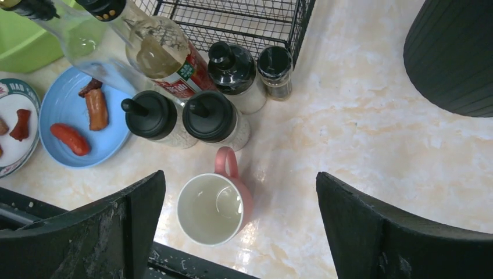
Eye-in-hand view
Of the two upright gridlines in a rule-of-thirds overlay, which one, left or right, is closer to the sausage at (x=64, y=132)?
Answer:
Left
To make the black cap at (x=209, y=113) bump the sausage by a sideways shove, should the shove go leftward or rightward, as the camera sees it?
Answer:
Leftward
If depth is the z coordinate along the optical axis, pointing away from the lens, is the depth of the sausage lower than that of the black cap at (x=209, y=113)?
Answer:
No
Someone says the sausage is farther from the camera than the black cap at (x=209, y=113). Are they right?
Answer:
Yes
